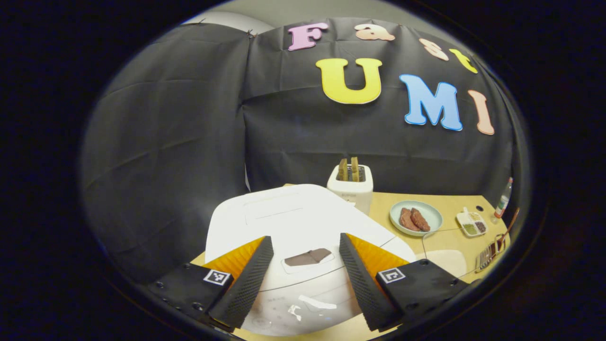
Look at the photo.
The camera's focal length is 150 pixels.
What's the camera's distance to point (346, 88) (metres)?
0.625 metres.

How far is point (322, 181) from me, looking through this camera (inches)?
33.0 inches.

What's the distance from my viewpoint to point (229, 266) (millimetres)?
81 millimetres.

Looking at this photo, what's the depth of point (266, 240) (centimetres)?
13.6 centimetres.

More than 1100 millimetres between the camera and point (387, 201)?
No.

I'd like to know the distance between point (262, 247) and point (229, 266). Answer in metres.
0.042 metres.

